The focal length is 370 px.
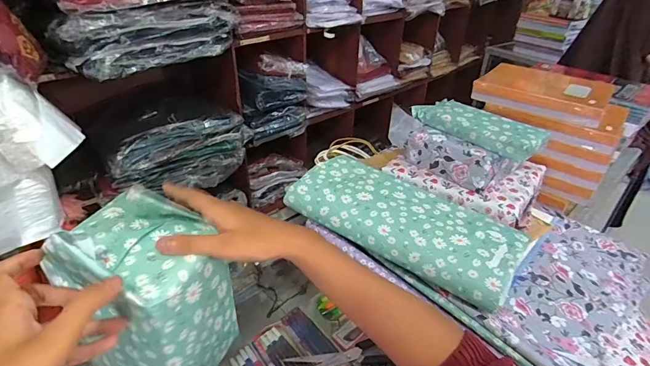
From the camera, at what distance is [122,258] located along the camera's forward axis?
320mm

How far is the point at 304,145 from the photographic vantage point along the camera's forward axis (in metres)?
1.37

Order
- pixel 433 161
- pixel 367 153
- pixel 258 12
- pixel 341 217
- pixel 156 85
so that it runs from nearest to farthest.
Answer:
pixel 341 217 < pixel 433 161 < pixel 367 153 < pixel 258 12 < pixel 156 85

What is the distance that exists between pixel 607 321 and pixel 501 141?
0.27 meters

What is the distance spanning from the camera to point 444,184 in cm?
59.3

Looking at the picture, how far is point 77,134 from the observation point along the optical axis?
0.74 m

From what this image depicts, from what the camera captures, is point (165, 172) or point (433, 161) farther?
point (165, 172)

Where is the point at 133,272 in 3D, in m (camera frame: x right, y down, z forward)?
(-0.159, 0.074, 0.310)

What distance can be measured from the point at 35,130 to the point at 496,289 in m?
0.80

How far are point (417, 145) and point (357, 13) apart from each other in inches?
31.21

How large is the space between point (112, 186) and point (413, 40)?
4.224 feet

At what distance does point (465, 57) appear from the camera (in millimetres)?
1881

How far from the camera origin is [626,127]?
0.67 meters

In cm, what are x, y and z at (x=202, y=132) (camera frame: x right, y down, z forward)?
(-33.4, -13.8, 101.2)

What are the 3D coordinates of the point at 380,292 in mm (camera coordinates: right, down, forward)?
(51, 101, 342)

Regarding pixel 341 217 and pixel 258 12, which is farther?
pixel 258 12

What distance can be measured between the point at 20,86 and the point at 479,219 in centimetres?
80.1

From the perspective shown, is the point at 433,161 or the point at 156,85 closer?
the point at 433,161

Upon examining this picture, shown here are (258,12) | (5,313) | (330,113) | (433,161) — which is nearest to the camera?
(5,313)

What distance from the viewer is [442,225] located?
1.633 ft

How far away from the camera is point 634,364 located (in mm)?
434

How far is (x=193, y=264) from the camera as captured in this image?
32.8 centimetres

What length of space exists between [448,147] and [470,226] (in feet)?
0.43
